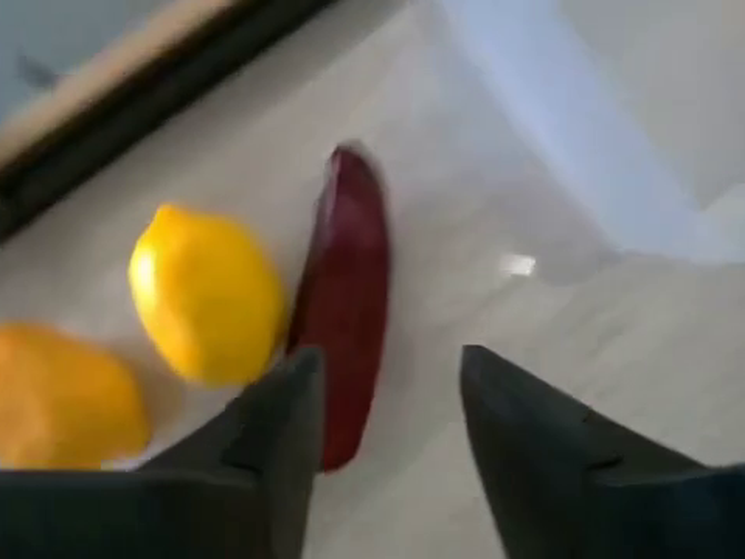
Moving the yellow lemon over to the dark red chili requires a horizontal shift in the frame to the right.
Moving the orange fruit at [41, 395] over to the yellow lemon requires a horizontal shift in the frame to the right.
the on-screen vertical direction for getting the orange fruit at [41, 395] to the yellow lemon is up
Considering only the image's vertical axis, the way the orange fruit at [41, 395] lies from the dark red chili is down.
